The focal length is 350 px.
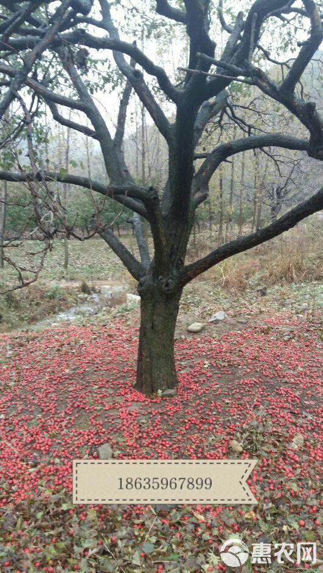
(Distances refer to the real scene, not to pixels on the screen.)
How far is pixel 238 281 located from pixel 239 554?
24.5ft

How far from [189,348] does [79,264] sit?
439 inches

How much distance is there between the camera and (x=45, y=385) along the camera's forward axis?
155 inches

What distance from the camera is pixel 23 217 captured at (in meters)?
17.5

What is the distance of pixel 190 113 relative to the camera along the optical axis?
2.76m

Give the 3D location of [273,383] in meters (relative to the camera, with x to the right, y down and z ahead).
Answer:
(1.21, 1.05, 3.79)

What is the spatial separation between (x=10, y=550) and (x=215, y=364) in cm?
273

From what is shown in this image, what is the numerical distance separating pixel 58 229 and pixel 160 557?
6.76ft

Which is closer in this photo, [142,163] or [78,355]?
[78,355]

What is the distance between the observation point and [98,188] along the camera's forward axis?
9.60 feet

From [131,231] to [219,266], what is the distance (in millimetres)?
10019

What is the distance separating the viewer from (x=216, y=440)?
9.60 feet

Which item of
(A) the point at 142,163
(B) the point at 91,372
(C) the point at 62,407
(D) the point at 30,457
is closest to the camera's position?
(D) the point at 30,457

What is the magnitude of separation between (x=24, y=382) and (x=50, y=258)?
11675mm

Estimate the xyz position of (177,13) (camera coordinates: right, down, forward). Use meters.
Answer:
(0.14, -2.34, 2.99)

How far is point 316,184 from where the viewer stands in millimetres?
15953

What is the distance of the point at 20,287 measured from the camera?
7.01 ft

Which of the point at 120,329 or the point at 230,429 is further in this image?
the point at 120,329

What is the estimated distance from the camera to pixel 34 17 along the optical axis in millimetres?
3732

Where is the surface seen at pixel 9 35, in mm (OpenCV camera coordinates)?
(-1192, -1969, 2736)

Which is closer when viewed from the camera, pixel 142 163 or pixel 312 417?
pixel 312 417

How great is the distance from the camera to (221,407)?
3371 mm

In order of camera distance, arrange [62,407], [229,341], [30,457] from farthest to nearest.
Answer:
[229,341] > [62,407] > [30,457]
